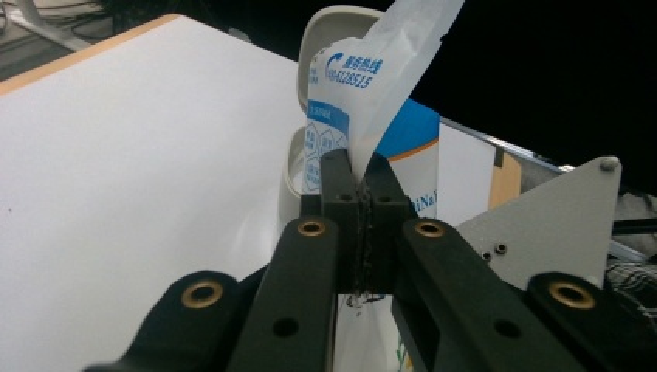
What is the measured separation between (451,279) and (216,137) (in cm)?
34.1

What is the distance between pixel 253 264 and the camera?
0.910 feet

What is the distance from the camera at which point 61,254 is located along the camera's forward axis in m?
0.25

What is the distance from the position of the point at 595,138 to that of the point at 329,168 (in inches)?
58.72

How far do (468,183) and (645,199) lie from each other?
1.66 meters

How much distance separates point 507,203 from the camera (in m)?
0.14

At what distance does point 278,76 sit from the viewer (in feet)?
1.51

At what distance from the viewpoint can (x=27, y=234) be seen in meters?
0.26

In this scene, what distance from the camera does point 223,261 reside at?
274 mm

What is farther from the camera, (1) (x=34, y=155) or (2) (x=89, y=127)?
(2) (x=89, y=127)

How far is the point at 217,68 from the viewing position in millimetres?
446

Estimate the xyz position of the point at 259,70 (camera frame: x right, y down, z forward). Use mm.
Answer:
(-95, -159, 463)

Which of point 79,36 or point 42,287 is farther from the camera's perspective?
point 79,36

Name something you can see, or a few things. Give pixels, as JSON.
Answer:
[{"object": "pouch", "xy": [364, 86]}]

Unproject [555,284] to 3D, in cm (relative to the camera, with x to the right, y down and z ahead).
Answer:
(4.3, 1.9, 6.3)

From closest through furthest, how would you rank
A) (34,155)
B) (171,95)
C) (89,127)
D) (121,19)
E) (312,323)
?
(312,323)
(34,155)
(89,127)
(171,95)
(121,19)

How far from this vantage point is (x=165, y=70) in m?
0.42

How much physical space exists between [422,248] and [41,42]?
6.533ft
